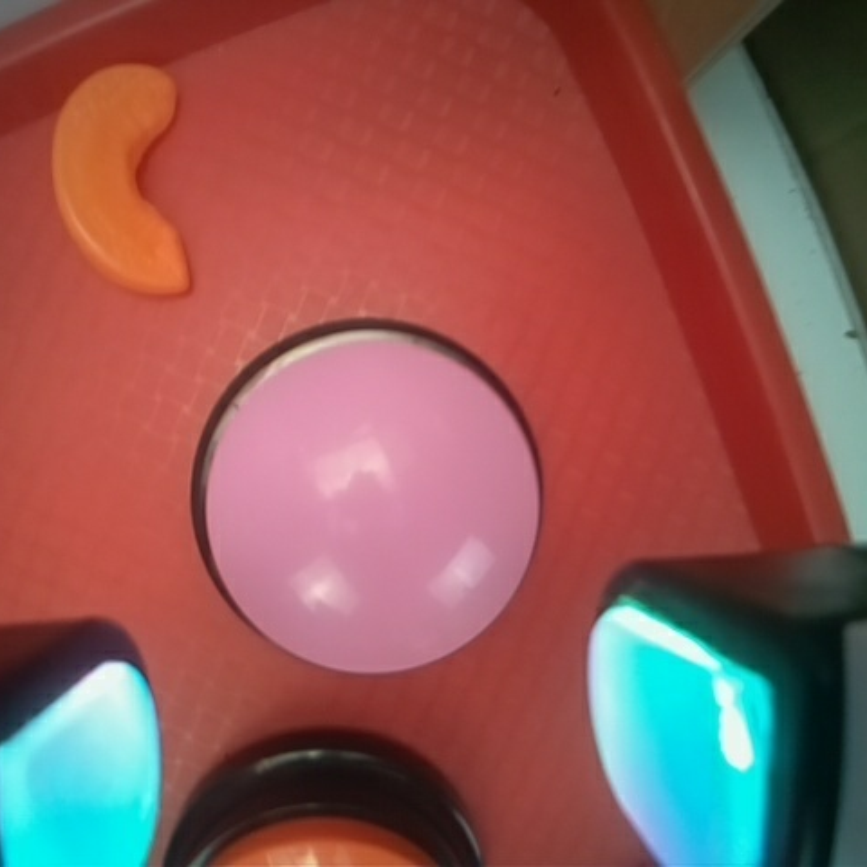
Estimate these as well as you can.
[request] The pink button at (369, 501) width? Reply in plain English.
[reply] In reality, the pink button at (369, 501) is 7.2cm wide.
[request] Tell me the distance between the camera and the pink button at (369, 501). Reply in plain English.
[reply] The pink button at (369, 501) appears at a camera distance of 12.4cm.
